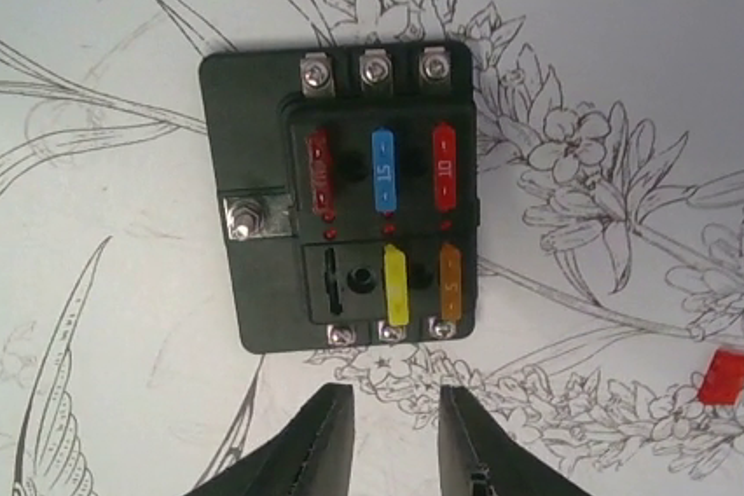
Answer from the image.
Say the depth of the loose red fuse at [730, 376]. A rough figure will do. Tell me briefly.
Somewhere near 226mm.
The fuse box at [339, 199] less wide than 100mm? Write 1 for yes and 0 for no.
1
